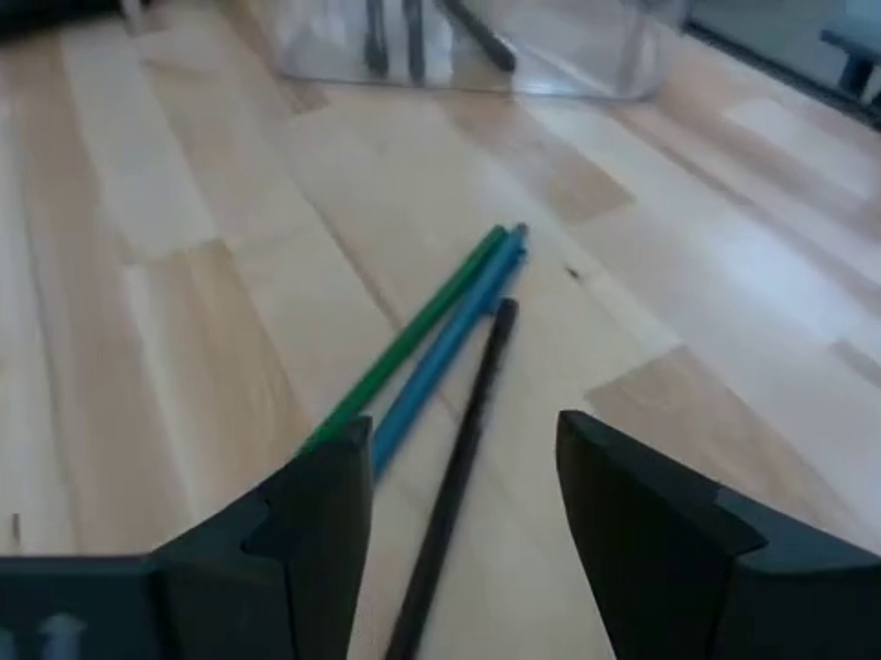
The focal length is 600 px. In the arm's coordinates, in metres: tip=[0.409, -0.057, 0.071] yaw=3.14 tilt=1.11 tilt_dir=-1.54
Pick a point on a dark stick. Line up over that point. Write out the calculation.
Dark stick: at (435, 541)
Going straight down, the gripper lands at: (463, 594)
Offset right in the picture ≈ -0.007 m
Offset up in the picture ≈ 0.014 m
Picture right, in the arm's axes = (cos(yaw), sin(yaw)) = (cos(3.14), sin(3.14)) = (-1.000, 0.002)
Picture up, in the arm's axes = (-sin(yaw), cos(yaw)) = (-0.002, -1.000)
Move = offset right * picture right + offset up * picture up = -0.007 * (-1.000, 0.002) + 0.014 * (-0.002, -1.000) = (0.007, -0.014) m
Goal = tip + move = (0.409, -0.057) + (0.007, -0.014) = (0.416, -0.071) m
Distance to move = sqrt(0.007^2 + (-0.014)^2) = 0.016 m
Lined up to begin with (within 0.02 m)? 0.016 < 0.02, so yes
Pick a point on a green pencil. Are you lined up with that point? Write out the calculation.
Green pencil: at (448, 294)
Going straight down, the gripper lands at: (463, 594)
Offset right in the picture ≈ 0.002 m
Offset up in the picture ≈ 0.113 m
Picture right, in the arm's axes = (cos(yaw), sin(yaw)) = (cos(3.14), sin(3.14)) = (-1.000, 0.002)
Picture up, in the arm's axes = (-sin(yaw), cos(yaw)) = (-0.002, -1.000)
Move = offset right * picture right + offset up * picture up = 0.002 * (-1.000, 0.002) + 0.113 * (-0.002, -1.000) = (-0.002, -0.113) m
Goal = tip + move = (0.409, -0.057) + (-0.002, -0.113) = (0.407, -0.170) m
Distance to move = sqrt((-0.002)^2 + (-0.113)^2) = 0.113 m
Lined up (within 0.02 m)? 0.113 >= 0.02, so no
